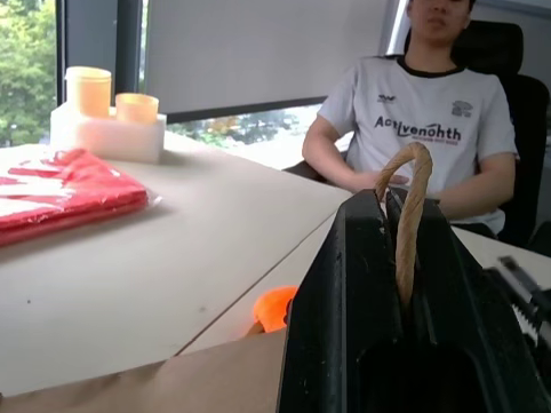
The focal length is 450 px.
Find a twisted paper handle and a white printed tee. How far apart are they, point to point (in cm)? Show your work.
Twisted paper handle: at (416, 151), depth ≈ 8.3 cm
White printed tee: at (393, 105), depth ≈ 110.1 cm
Offset across the image ≈ 21.0 cm
Depth offset = 110.1 - 8.3 = 101.8 cm
Straight-line distance = √(offset across the image² + depth offset²) = √(21.0² + 101.8²) = 103.9 cm
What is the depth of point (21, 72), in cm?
100.4
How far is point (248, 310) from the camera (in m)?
0.40
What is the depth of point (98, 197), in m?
0.49
